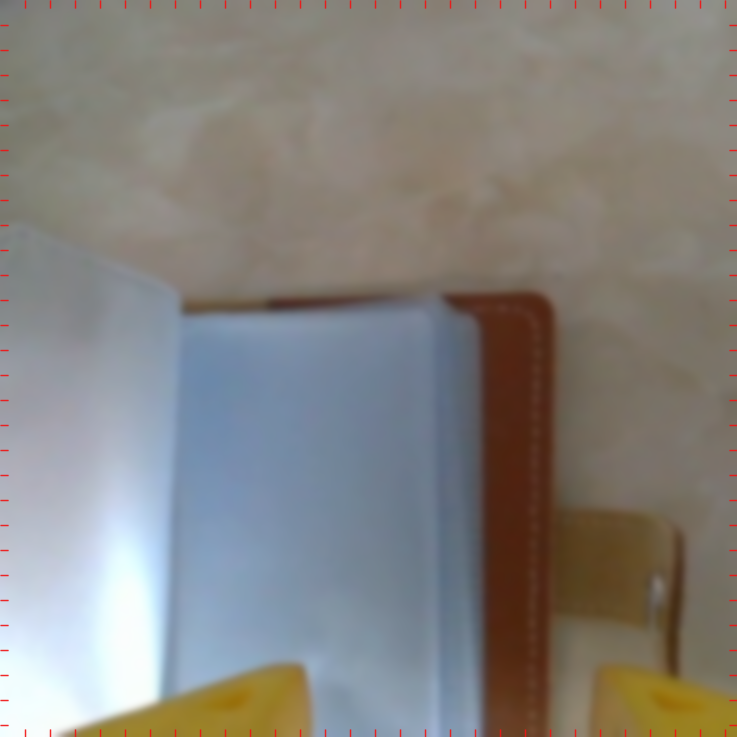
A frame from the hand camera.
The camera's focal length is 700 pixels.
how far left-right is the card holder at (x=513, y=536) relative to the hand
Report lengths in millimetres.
12 millimeters to the right
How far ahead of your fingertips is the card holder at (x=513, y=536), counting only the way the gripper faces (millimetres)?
41 millimeters
